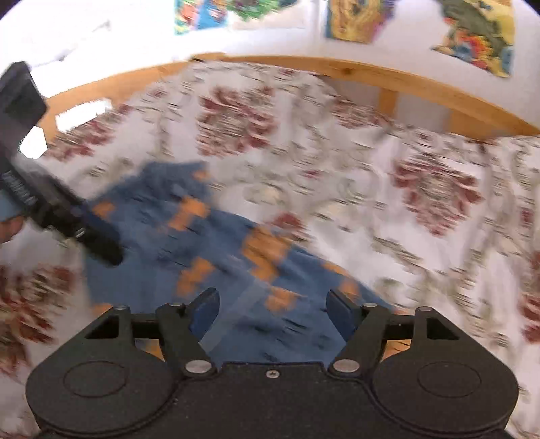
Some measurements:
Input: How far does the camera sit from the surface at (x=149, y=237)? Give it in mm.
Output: Approximately 272 millimetres.
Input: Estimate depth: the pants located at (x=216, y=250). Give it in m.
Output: 0.267 metres, roughly.
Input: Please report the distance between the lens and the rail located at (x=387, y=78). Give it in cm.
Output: 48.2 centimetres or so.
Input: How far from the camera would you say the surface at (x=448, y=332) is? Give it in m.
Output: That's 0.066 metres.
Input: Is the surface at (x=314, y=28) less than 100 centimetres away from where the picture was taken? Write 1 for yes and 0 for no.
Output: 1
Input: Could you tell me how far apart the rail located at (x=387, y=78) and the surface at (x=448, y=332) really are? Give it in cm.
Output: Roughly 61.9 centimetres.
